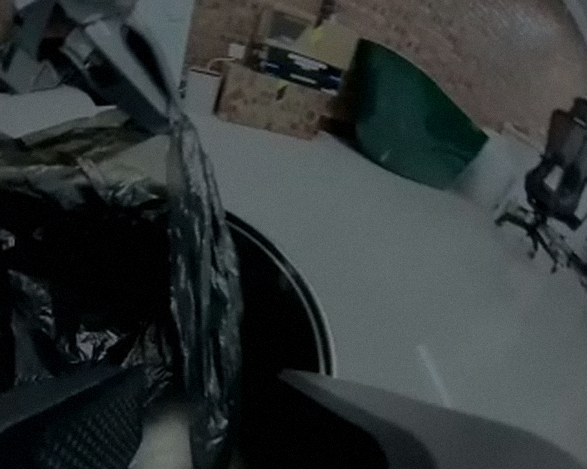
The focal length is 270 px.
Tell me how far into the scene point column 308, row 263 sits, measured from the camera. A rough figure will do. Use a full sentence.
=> From the viewpoint of this photo, point column 308, row 263 is 0.7 m away.
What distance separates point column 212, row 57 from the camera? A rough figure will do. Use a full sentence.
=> The range from the camera to point column 212, row 57 is 1.6 m.
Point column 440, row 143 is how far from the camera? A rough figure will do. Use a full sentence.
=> The distance from the camera to point column 440, row 143 is 1.8 m.
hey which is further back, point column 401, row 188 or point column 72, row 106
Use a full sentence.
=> Ranking point column 401, row 188 and point column 72, row 106 by depth, the farther comes out as point column 401, row 188.
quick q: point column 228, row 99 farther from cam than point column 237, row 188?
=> Yes
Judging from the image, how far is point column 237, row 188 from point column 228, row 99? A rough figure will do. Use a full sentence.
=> The distance separating point column 237, row 188 and point column 228, row 99 is roughly 0.8 m.
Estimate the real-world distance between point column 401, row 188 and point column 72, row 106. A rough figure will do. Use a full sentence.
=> Taking depth into account, point column 401, row 188 and point column 72, row 106 are 1.9 m apart.
